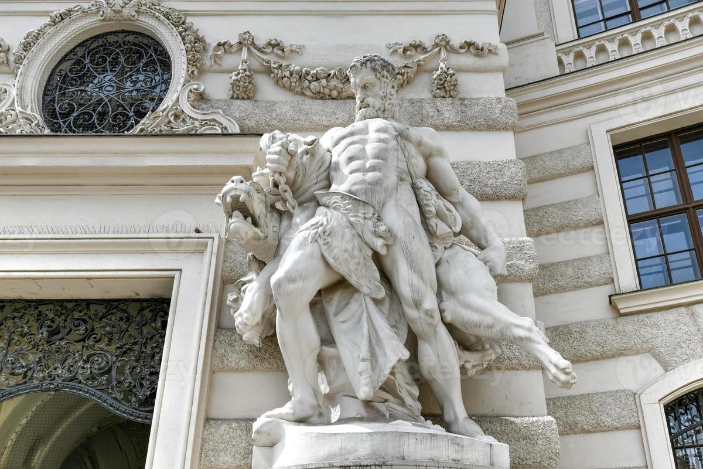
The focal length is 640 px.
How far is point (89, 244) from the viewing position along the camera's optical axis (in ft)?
18.1

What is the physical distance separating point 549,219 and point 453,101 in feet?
5.97

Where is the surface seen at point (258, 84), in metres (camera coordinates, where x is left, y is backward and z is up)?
(0.91, -6.38, 1.47)

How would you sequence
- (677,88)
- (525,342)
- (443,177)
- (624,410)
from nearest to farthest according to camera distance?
(525,342) < (443,177) < (624,410) < (677,88)

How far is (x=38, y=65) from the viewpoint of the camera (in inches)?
260

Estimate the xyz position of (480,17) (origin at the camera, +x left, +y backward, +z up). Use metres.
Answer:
(-1.33, -6.69, 2.23)

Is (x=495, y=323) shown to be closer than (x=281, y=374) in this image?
Yes

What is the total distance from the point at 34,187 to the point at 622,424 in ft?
18.7

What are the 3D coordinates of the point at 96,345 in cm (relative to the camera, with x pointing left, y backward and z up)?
(215, -548, -94)

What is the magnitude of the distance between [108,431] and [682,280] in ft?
32.7

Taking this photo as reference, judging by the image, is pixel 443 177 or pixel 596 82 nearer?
pixel 443 177

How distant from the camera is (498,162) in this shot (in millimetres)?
5752

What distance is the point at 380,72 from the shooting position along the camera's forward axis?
472 cm

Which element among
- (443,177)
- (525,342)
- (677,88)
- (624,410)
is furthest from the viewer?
(677,88)

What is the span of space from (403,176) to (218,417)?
2.25 m

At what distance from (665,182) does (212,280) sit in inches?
199

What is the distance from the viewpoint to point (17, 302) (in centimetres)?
577

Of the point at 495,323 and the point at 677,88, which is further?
the point at 677,88

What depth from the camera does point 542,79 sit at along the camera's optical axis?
7664mm

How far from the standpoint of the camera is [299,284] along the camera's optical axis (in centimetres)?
404

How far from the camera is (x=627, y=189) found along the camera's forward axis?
7194 mm

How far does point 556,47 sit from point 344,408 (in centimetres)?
584

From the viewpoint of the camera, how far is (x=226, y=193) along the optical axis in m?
4.30
